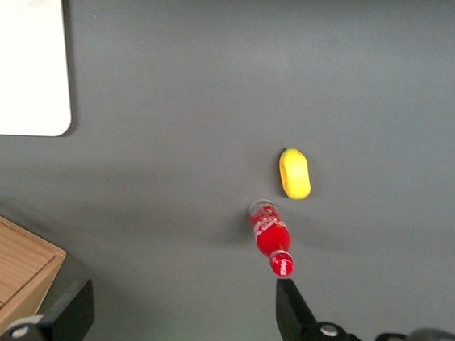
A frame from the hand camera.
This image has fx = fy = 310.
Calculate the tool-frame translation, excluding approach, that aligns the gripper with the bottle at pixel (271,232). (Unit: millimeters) Shift 109 millimeters to the right and 61 millimeters down.
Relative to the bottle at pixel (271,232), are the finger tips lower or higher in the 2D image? In the 2D image, the finger tips appear lower than the bottle at pixel (271,232).
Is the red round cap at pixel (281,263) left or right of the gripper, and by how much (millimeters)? Close to 110 millimeters to the right.
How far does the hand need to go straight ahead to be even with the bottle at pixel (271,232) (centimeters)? Looks like 28.5 centimeters.
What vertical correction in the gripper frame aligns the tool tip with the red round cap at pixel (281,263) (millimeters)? It's 82 millimeters down.
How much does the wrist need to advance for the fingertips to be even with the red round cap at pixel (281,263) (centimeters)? 22.6 centimeters or so.
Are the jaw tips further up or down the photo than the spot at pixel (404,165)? In the photo, the jaw tips appear further down.
